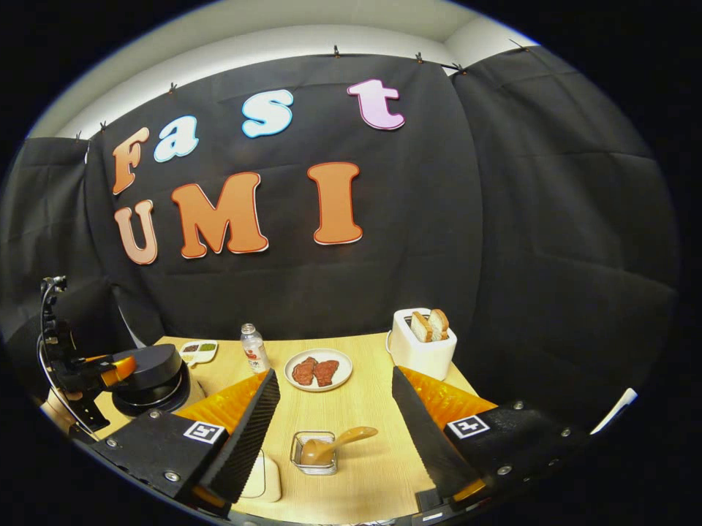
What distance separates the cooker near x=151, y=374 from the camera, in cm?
27.1 cm or so.

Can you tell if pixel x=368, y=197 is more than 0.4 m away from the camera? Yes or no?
Yes

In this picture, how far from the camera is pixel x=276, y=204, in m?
0.725 m, roughly.

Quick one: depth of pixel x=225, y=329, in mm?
831 mm from the camera.

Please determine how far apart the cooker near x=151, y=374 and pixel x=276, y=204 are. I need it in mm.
Close to 666 mm.

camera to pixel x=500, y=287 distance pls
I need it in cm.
Somewhere near 74.0 cm.

